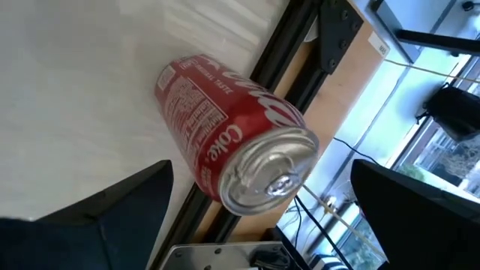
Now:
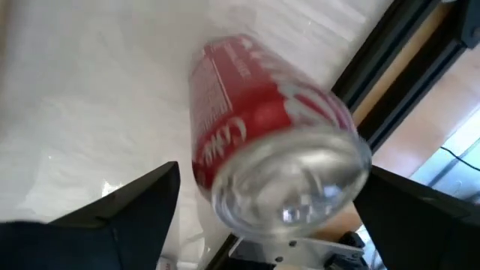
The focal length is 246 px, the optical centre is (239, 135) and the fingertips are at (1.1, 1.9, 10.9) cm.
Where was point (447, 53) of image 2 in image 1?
[315, 78]
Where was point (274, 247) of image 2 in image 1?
[203, 256]
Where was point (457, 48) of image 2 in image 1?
[322, 73]
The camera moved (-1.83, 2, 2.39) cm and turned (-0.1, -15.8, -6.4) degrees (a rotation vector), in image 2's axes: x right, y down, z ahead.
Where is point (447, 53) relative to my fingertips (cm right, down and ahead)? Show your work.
Match in image 1: (315, 78)
Lens distortion: small
Corrected for the turn = (315, 78) rotated by (0.1, 15.8, 6.4) degrees = (406, 84)
Disparity in x = 406 - 447 = -41 px
Pixels from centre = 406 - 239 = 167 px
Depth = (focal length × move right - pixels from centre × move ahead) / disparity = (246 × (-1.83) - 167 × 2.39) / (-41) = (-450.18 - 399.13) / (-41) = -849.31 / (-41) = 20.7 cm
Right of the camera ≈ 17.7 cm
Down from the camera ≈ -6.9 cm
From the fingertips = (right, down, depth) - fingertips = (17.7, -6.9, 20.7) - (1.1, 1.9, 10.9) = (16.6, -8.8, 9.8) cm
Is that point where the fingertips would close? no
